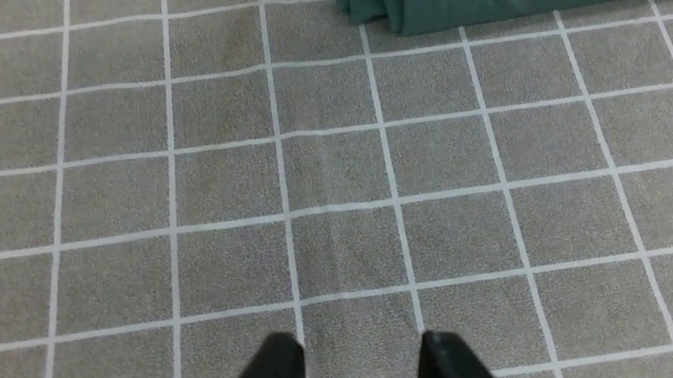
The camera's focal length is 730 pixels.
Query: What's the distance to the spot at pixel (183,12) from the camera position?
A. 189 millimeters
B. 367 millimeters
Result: B.
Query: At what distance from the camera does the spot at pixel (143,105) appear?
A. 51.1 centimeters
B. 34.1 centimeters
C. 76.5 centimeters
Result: B.
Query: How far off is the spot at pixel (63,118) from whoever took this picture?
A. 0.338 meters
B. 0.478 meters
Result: A.
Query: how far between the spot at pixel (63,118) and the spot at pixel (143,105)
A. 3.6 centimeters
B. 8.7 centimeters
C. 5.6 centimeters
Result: A.
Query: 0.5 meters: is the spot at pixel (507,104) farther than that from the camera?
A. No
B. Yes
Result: A.
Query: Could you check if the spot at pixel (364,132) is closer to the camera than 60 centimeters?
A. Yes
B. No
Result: A.
